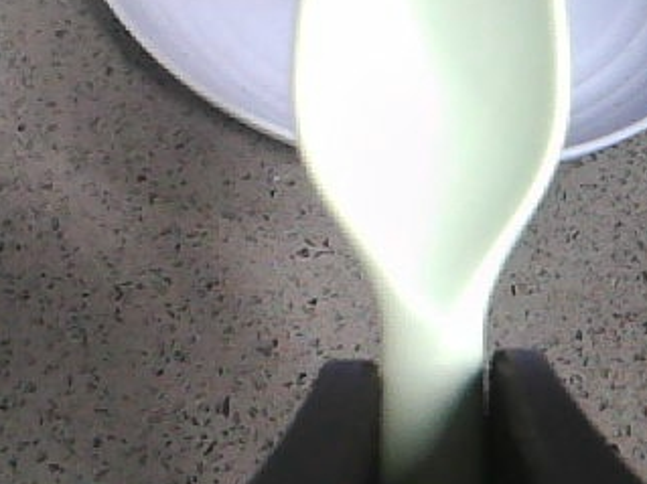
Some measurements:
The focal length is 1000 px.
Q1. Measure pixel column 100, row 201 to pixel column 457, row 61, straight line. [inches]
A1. 7.2 inches

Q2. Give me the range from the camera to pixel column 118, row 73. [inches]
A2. 12.1 inches

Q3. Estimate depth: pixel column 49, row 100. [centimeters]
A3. 30.3 centimeters

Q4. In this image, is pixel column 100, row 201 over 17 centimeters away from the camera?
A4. yes

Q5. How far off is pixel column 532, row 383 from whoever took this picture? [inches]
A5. 4.2 inches

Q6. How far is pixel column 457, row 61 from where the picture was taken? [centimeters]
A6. 12.7 centimeters

